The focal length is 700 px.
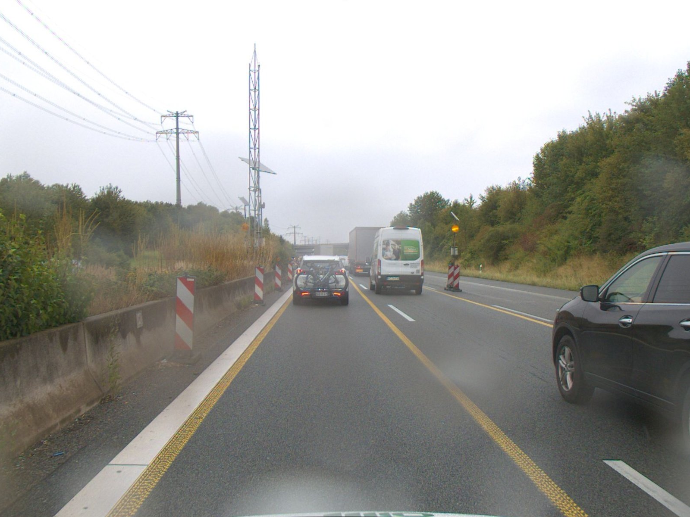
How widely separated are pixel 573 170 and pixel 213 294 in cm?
4787

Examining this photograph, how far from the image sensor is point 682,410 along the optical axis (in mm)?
5487

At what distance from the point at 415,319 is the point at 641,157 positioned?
33.4m

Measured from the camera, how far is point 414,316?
1846 cm

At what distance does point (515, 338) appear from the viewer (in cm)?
1345

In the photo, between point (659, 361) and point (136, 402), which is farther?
point (136, 402)

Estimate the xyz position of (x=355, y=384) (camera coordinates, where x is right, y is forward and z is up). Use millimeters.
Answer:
(134, 8380, -1445)

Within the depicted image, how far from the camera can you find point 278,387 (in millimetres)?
8088

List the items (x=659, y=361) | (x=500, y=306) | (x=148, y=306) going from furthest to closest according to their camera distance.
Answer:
(x=500, y=306) > (x=148, y=306) > (x=659, y=361)

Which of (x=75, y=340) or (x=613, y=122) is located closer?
(x=75, y=340)

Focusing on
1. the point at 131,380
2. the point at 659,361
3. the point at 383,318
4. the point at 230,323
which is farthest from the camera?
the point at 383,318

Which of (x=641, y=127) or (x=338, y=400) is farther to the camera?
(x=641, y=127)

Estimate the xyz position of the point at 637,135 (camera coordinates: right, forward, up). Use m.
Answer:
(18.64, 44.43, 7.52)

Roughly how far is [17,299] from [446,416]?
404 cm

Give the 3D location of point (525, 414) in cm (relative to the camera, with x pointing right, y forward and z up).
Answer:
(178, 690, -147)

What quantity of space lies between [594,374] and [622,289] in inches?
38.0

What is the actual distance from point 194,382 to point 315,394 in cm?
168

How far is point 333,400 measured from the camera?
7526mm

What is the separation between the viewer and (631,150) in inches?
1770

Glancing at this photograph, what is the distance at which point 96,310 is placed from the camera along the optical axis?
857cm

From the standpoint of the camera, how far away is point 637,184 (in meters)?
44.3

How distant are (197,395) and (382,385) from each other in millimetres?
2190

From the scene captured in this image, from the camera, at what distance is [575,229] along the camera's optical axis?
51974 mm
